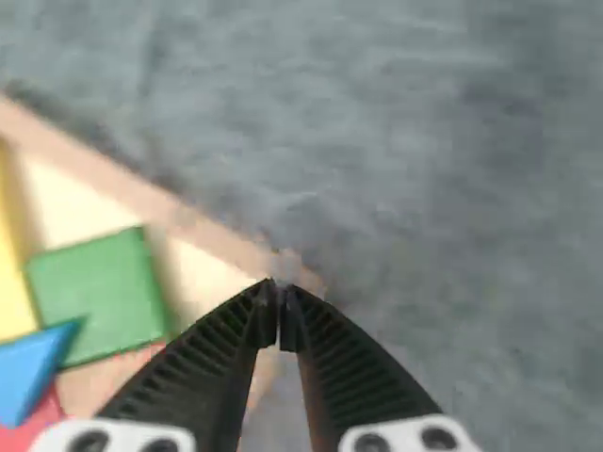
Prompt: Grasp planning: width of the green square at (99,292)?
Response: Approx. 3.9 cm

